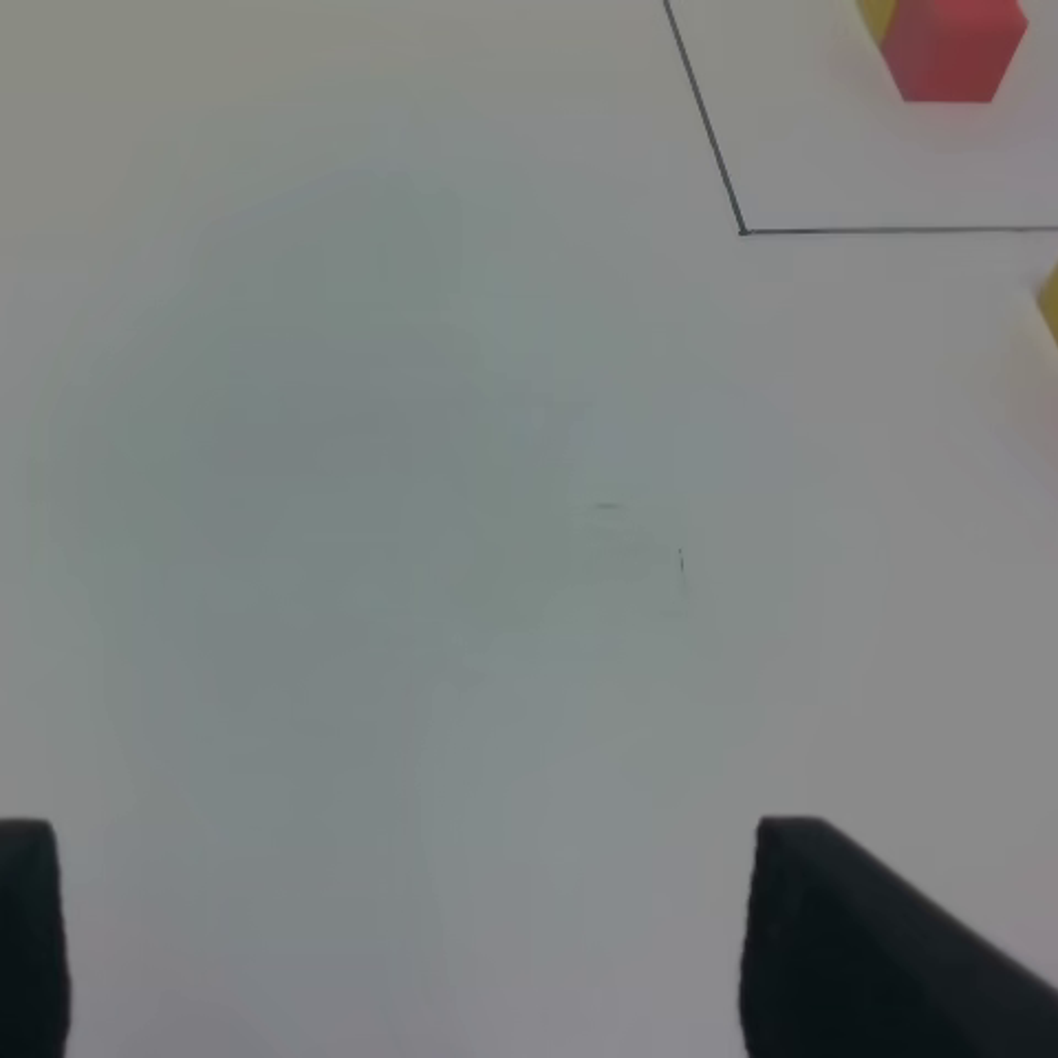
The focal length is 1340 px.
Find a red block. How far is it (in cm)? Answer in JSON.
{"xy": [951, 49], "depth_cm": 54.5}
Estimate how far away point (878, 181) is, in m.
0.53
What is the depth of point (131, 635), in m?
0.40
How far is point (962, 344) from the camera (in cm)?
48.0
